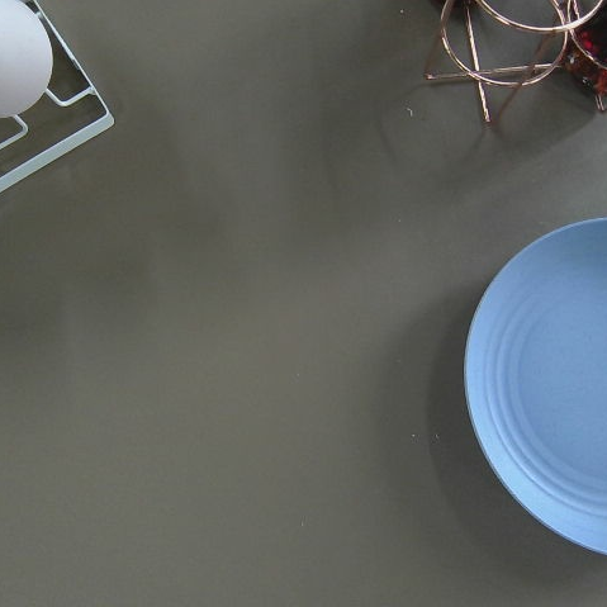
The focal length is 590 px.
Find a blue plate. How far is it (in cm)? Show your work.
Position in the image: (597, 392)
Opposite edges: (584, 221), (584, 546)
Apparent span = 546 − 221 = 325 px
True span ≈ 21.6 cm
Distance from the camera = focal length × true span / apparent span = 590 × 21.6 / 325 = 39.2 cm
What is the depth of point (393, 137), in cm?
44.7
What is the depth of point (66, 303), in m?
0.422
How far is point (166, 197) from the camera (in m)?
0.437
